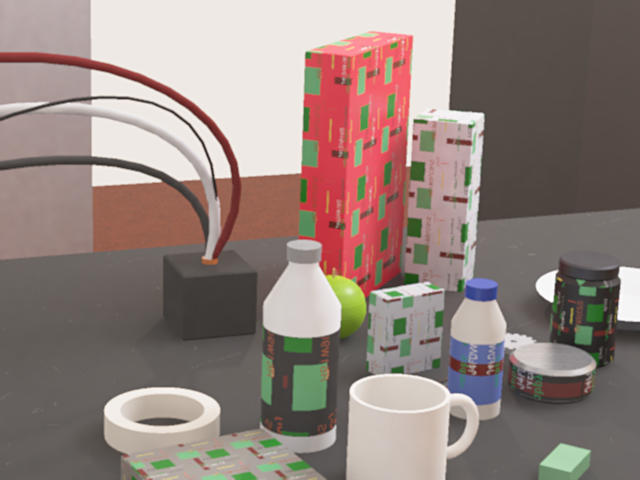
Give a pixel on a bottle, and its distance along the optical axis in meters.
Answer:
(477, 350), 1.359 meters

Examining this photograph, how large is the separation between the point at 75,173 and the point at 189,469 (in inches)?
113.86

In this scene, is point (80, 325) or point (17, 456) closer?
point (17, 456)

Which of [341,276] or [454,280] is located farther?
[454,280]

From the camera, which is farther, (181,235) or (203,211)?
(181,235)

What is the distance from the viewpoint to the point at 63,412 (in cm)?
136.1

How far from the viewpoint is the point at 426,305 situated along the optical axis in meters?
1.474

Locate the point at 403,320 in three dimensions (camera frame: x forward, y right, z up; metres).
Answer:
(1.462, 0.083, -0.080)

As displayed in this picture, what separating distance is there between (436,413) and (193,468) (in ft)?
0.670

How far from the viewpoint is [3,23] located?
382.5 cm

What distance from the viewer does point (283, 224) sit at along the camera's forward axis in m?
5.447

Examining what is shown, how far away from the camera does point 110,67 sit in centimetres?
139.4

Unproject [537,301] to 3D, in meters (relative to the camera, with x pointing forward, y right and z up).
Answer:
(1.725, 0.256, -0.072)

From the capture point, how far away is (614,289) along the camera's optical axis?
149.5 centimetres

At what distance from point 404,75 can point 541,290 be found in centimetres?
29.9

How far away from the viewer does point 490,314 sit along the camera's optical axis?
1358 mm

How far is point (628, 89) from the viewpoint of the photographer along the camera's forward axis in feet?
9.537

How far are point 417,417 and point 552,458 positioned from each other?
0.508 feet
